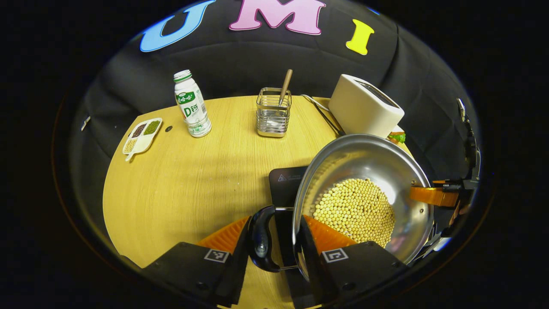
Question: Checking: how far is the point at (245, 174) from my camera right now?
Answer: Measured from the camera, the point at (245, 174) is 265 millimetres away.

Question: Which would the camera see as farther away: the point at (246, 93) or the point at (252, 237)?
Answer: Between the point at (252, 237) and the point at (246, 93), the one that lies farther from the camera is the point at (246, 93).

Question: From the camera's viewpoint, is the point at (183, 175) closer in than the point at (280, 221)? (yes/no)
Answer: no

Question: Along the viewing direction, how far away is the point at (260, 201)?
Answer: Along the camera's viewing axis, the point at (260, 201) is 232 millimetres out.

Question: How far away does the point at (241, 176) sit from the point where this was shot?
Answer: From where the picture was taken, the point at (241, 176) is about 262 millimetres away.

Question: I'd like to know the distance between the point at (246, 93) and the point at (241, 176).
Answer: As the crow flies, the point at (246, 93) to the point at (241, 176) is 438 millimetres.

